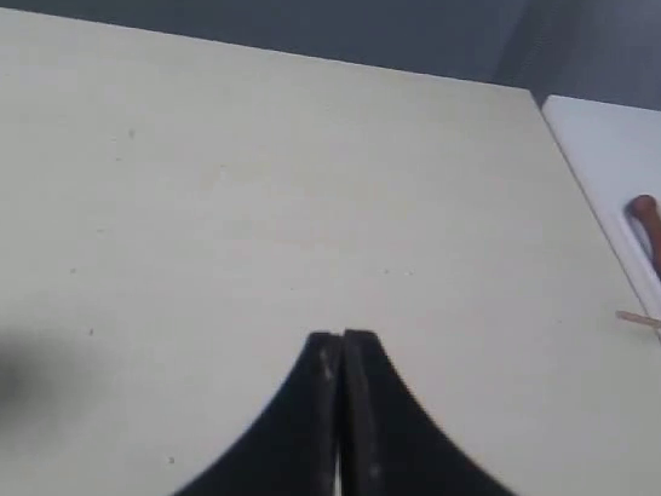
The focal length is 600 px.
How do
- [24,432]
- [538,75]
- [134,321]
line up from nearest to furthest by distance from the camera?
[24,432] → [134,321] → [538,75]

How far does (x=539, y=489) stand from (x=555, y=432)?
45mm

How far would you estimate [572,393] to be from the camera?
0.439m

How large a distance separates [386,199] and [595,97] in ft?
2.432

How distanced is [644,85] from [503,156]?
627mm

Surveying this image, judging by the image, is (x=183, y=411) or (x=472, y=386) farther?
(x=472, y=386)

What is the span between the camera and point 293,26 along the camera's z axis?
0.915 metres

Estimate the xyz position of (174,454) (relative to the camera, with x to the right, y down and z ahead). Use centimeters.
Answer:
(-8.9, 11.8, 35.4)

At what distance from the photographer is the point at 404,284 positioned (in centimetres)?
47.6

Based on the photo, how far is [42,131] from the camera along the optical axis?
51.0 centimetres

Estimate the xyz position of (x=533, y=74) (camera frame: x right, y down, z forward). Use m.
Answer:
(0.361, -0.309, 1.043)

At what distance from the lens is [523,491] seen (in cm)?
38.2

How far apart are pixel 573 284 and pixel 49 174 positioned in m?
0.442

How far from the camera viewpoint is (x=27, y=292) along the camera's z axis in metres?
0.406

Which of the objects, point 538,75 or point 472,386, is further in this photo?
point 538,75

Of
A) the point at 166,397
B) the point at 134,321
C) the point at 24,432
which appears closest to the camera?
the point at 24,432

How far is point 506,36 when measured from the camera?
98.0cm

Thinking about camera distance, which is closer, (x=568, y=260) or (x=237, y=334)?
(x=237, y=334)

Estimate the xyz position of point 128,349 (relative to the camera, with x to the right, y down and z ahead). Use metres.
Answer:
(-0.129, 0.064, 0.393)

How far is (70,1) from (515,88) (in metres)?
0.626

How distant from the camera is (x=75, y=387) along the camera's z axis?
369 mm

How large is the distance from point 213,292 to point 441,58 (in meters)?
0.716

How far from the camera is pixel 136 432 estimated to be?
1.176ft
